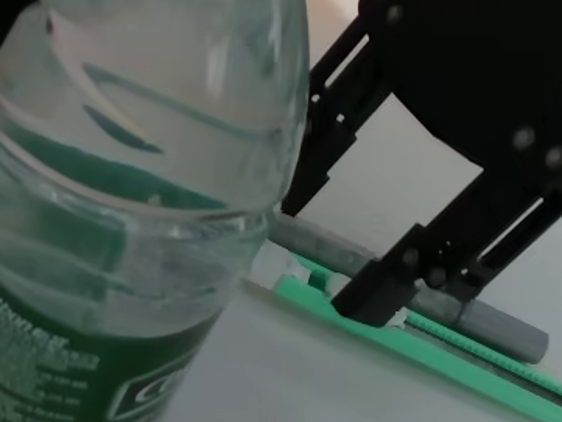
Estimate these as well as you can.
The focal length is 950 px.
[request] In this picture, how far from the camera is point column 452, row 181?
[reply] 384 mm
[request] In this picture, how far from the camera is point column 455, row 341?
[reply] 311 mm
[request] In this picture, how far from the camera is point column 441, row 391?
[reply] 309 mm
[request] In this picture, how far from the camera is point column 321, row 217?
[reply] 342 mm
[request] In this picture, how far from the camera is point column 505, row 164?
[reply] 231 mm
